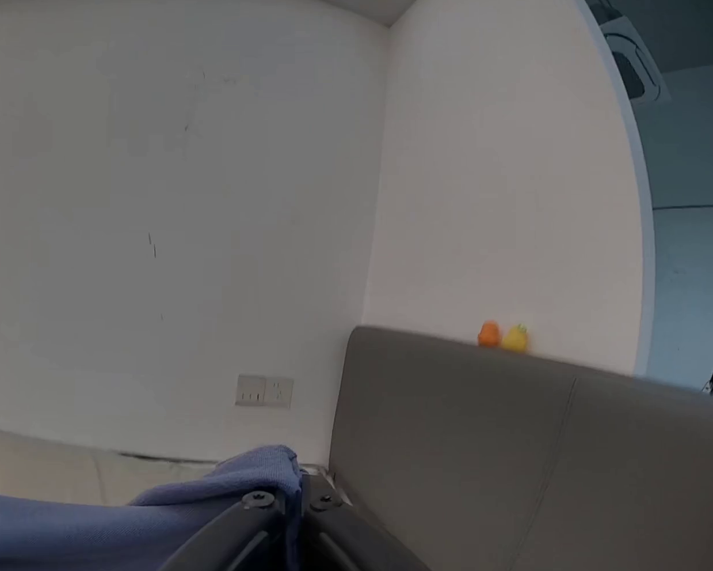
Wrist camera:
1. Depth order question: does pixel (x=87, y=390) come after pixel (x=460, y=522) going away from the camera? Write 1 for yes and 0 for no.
1
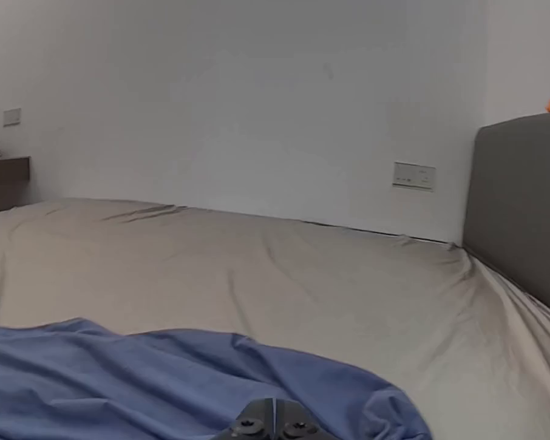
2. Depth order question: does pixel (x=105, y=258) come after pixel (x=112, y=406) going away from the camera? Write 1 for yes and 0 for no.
1
